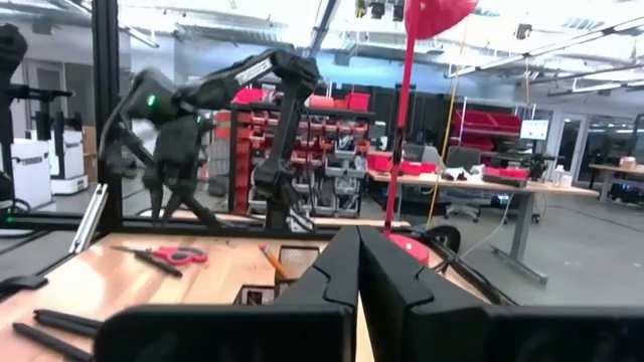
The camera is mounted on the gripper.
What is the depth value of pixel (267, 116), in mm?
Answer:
2264
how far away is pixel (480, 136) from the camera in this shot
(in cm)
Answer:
444.7
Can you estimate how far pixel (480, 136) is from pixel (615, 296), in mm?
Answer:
2615
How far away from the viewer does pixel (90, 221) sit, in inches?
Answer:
23.9
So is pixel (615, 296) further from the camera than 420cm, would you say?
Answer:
No.
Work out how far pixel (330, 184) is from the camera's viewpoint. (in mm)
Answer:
2253
